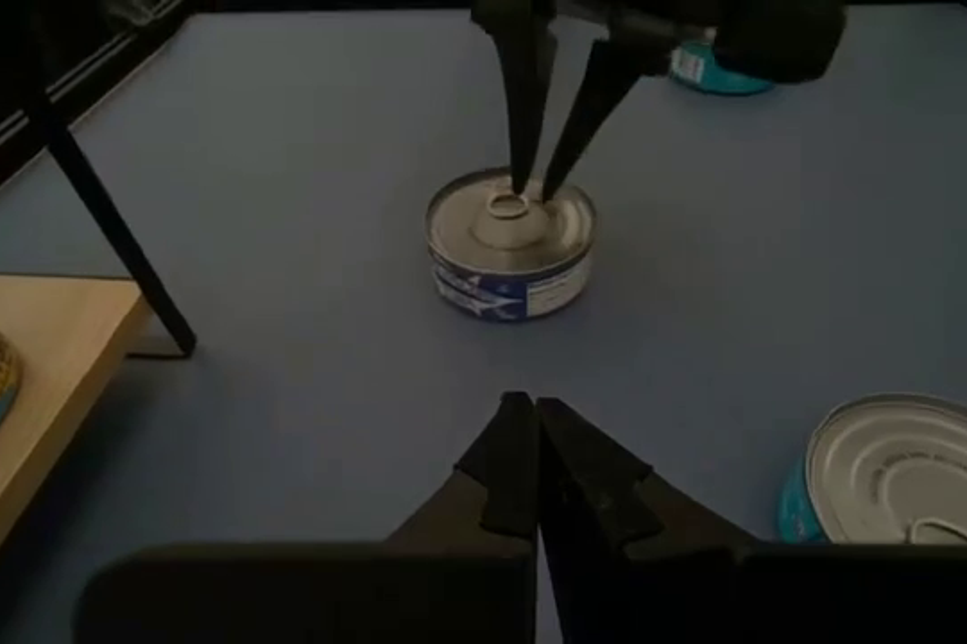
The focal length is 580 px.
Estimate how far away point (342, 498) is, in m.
0.225
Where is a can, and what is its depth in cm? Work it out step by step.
Position in the image: (511, 242)
Edge pixels: (428, 245), (591, 245)
Size in pixels = 591 - 428 = 163 px
Actual size ≈ 7.7 cm
Distance from the camera = focal length · actual size / size in pixels = 580 · 7.7 / 163 = 27.4 cm
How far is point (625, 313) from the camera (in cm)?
28.5
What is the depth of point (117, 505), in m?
0.226
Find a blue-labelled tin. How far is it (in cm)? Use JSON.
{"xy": [693, 70], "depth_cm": 42.2}
